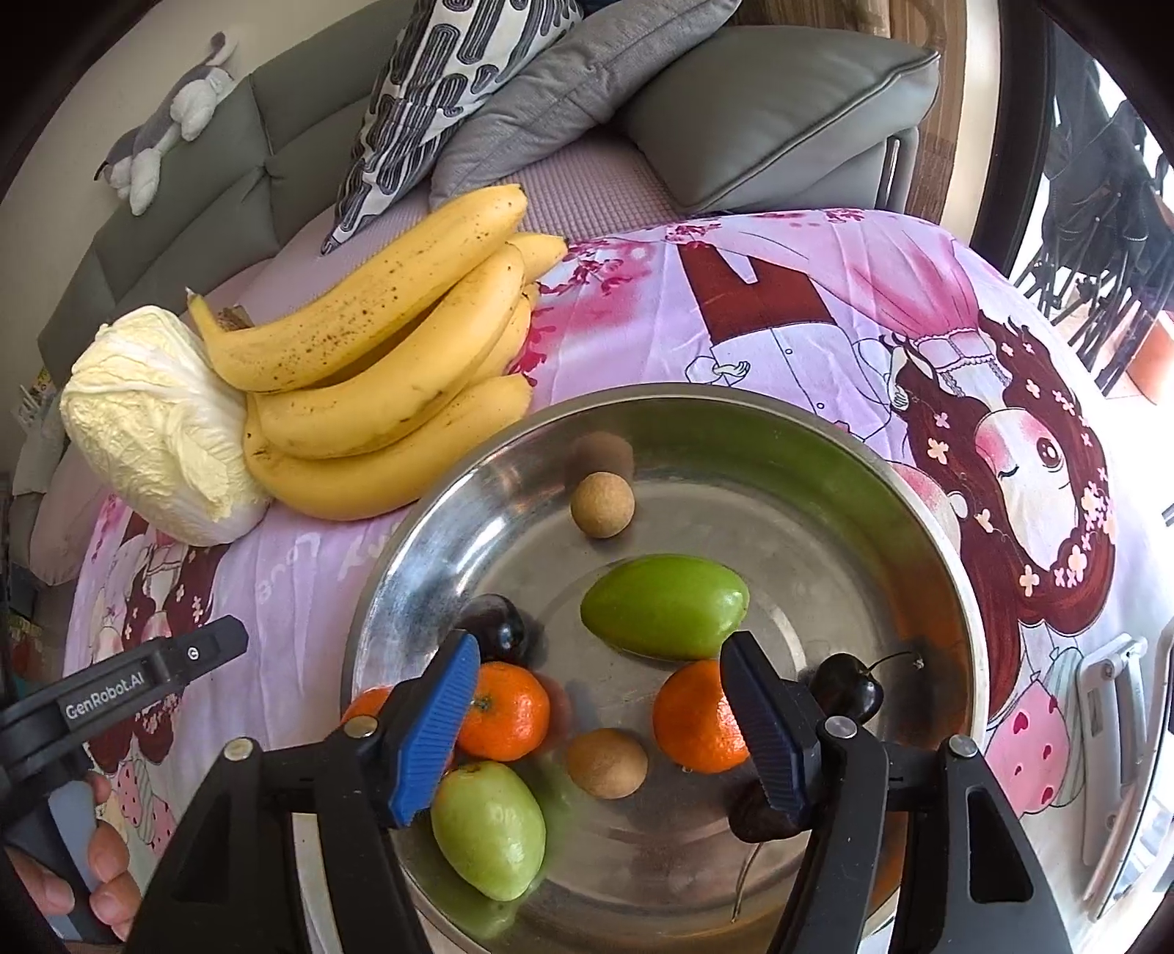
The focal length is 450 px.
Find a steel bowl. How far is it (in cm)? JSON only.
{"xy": [845, 564], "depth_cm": 15.8}
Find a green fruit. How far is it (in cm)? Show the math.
Position in the image: (666, 604)
Opposite edges: (587, 592), (743, 618)
Apparent size = √((743 − 587)² + (618 − 592)²) = 158 px
Real size ≈ 5.4 cm
Distance = focal length × real size / apparent size = 450 × 5.4 / 158 = 15.4 cm
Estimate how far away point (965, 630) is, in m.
0.112
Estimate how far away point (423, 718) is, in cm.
8.0
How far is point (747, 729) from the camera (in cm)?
8.8
